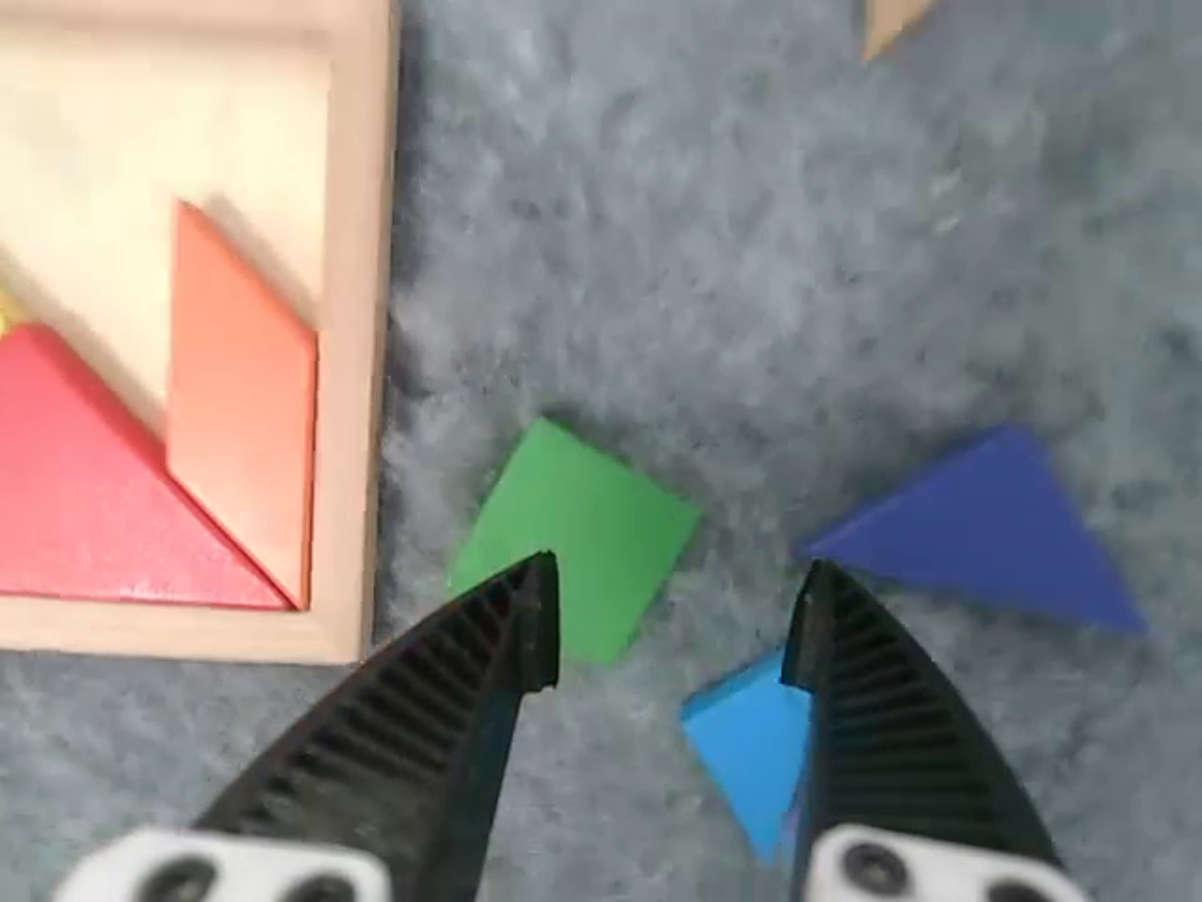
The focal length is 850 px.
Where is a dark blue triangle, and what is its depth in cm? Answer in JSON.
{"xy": [977, 528], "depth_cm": 15.7}
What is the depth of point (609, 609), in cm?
15.8
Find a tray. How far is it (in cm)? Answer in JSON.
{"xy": [359, 359], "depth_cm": 15.0}
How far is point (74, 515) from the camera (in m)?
0.15
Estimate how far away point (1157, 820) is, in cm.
17.5
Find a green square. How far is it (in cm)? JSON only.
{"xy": [573, 536], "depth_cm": 15.6}
